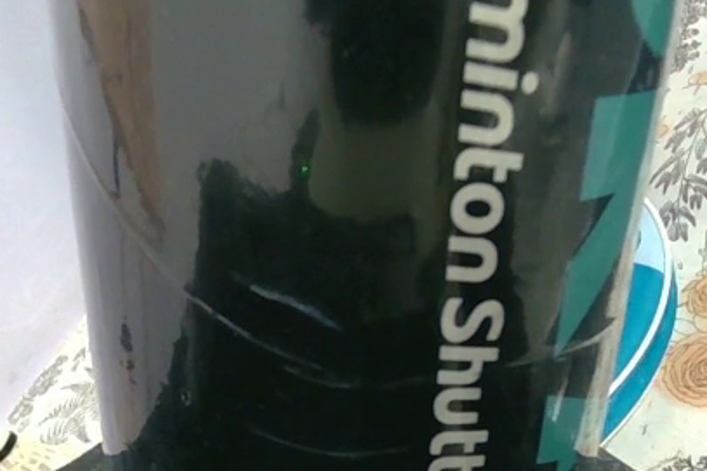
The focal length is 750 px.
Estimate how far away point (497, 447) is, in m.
0.07
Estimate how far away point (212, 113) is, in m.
0.06
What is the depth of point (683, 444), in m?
0.30
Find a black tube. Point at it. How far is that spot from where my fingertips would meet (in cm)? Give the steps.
Where the fingertips would meet: pixel (355, 431), depth ≈ 14.9 cm
Black tube: pixel (344, 75), depth ≈ 5.5 cm
Ahead = object depth - fingertip depth = 5.5 - 14.9 = -9.4 cm
Right of the fingertips ≈ 0.1 cm
Down from the fingertips ≈ -3.8 cm
Distance = √(ahead² + right² + down²) = √((-9.4)² + 0.1² + (-3.8)²) = 10.1 cm
